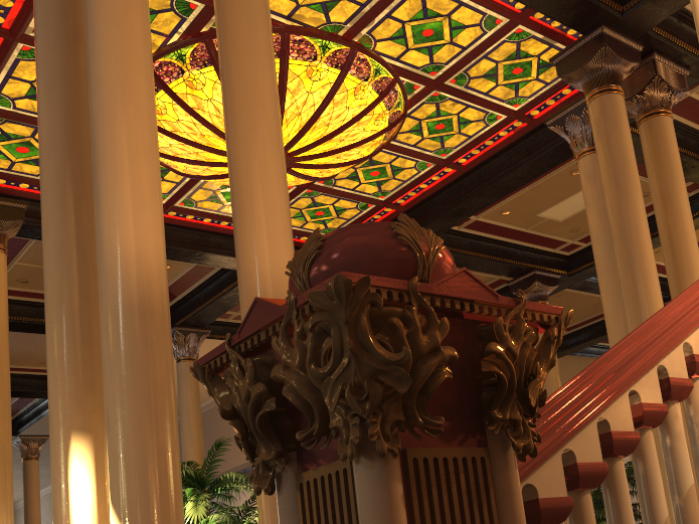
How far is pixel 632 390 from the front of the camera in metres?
1.88

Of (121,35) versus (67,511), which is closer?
(67,511)

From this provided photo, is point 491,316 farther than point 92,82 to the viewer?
No

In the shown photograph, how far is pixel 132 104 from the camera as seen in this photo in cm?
515

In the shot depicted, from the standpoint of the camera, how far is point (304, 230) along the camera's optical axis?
41.8ft

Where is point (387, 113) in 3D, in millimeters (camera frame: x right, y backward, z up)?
(403, -9618, 1545)

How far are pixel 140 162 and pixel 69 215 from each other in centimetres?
85

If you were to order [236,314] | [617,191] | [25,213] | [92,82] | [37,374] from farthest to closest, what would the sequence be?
[37,374], [236,314], [25,213], [617,191], [92,82]

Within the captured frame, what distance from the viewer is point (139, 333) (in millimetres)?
4651

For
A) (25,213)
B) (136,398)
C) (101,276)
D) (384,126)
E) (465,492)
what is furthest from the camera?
(25,213)

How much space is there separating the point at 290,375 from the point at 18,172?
997 cm

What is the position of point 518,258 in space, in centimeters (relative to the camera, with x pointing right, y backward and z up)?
(273, -1414, 6)

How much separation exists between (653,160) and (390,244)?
26.2 feet

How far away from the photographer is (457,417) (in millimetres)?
1393

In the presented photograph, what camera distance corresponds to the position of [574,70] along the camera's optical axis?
860cm

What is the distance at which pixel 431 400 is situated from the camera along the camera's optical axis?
1362mm

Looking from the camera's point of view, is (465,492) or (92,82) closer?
(465,492)

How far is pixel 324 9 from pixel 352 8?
0.83ft

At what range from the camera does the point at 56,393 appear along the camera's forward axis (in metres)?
5.24

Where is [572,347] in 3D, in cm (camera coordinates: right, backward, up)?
(507, -1937, -189)

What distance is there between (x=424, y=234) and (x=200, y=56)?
747 centimetres

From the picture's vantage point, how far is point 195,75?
8.71 m

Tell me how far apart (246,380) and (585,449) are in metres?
0.73
